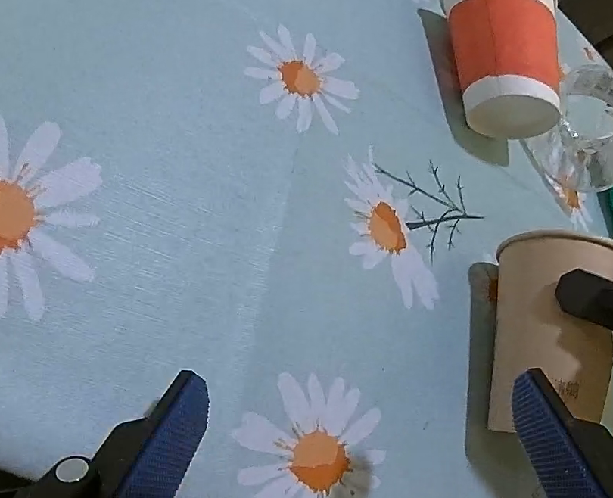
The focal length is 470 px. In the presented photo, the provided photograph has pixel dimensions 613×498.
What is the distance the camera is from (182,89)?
16.7 centimetres

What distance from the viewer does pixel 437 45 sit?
0.262m

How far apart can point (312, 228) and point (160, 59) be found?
0.294ft

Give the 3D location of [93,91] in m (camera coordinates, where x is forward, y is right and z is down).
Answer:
(0.148, -0.077, -0.055)

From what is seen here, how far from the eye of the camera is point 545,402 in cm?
9.2

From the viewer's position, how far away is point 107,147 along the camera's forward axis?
14.6 cm

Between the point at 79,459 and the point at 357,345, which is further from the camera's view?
the point at 357,345

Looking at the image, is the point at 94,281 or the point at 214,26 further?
the point at 214,26

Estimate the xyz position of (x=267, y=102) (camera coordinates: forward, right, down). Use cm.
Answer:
(18.5, -1.7, -6.0)

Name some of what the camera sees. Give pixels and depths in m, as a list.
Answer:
- daisy-print tablecloth (119, 67): 0.155 m

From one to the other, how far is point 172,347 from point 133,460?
6.2 cm

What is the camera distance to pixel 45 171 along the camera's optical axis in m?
0.133

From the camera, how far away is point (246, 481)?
0.139 meters

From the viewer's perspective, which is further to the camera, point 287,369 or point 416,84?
point 416,84

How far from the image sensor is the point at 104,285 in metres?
0.135

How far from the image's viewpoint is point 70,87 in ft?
0.471

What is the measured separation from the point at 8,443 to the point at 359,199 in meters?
0.160
